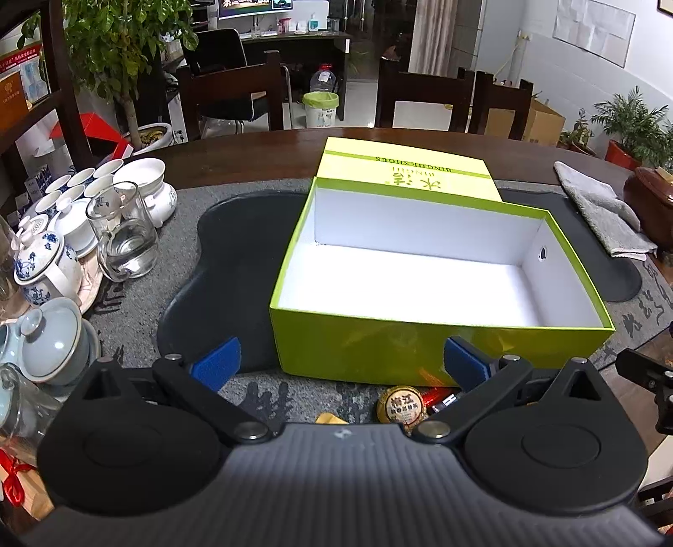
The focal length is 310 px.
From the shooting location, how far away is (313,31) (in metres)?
2.098

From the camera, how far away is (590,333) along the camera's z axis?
0.190 metres

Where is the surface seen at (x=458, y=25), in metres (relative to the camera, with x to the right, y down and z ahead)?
(1.354, -2.791, 2.681)

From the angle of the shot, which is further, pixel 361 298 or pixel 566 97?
pixel 566 97

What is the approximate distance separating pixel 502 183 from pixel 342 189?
372 millimetres

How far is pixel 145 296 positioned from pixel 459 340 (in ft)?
1.067

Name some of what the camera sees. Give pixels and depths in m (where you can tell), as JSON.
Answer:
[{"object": "clear glass pitcher", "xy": [122, 236]}, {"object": "red lighter", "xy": [435, 396], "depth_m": 0.242}, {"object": "grey felt mat", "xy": [139, 303], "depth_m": 0.295}, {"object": "lime-green shoe box", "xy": [438, 345]}, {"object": "printed label", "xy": [400, 406], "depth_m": 0.212}]

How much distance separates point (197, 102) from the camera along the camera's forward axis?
95.2 centimetres

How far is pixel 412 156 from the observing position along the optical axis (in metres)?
0.489

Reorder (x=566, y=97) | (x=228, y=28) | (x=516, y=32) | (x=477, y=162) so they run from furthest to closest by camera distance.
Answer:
(x=516, y=32)
(x=566, y=97)
(x=228, y=28)
(x=477, y=162)

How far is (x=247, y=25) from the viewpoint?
1945 mm

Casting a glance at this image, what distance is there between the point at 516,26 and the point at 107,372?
408.3 cm

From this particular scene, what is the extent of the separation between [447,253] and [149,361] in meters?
0.354

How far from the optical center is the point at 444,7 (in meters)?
2.572

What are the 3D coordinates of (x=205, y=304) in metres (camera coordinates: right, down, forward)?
(-0.144, 0.042, 0.305)

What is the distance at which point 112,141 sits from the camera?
84.5cm

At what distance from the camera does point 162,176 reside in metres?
0.351

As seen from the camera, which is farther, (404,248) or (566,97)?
(566,97)
